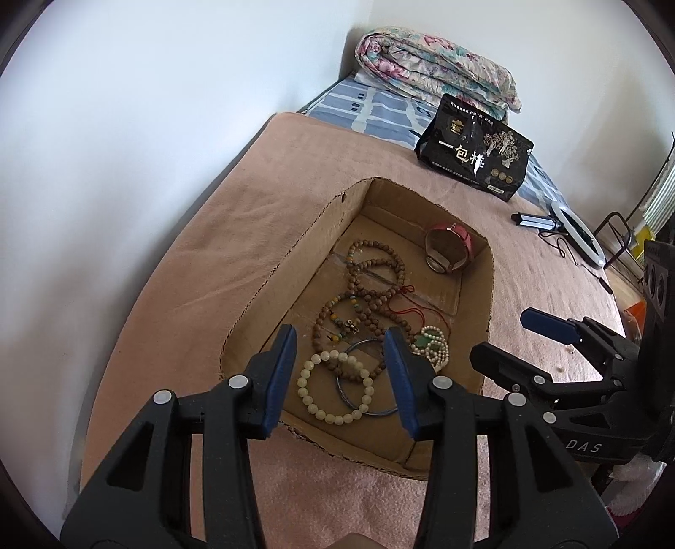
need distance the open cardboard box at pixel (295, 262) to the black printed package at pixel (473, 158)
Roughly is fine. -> approx. 423 millimetres
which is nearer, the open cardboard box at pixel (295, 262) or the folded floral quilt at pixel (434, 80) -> the open cardboard box
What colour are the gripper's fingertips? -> The gripper's fingertips are blue.
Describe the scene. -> A shallow cardboard box holding beaded jewelry and a red-strapped item sits on a bed with a pinkish cover. Behind it are a black printed package and a bundle of floral bedding, next to plain white walls. Dark gripper jaws with blue tips reach in from the bottom and right.
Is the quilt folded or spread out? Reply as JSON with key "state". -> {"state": "folded"}
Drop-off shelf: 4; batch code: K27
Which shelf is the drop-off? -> The drop-off is shelf 4.
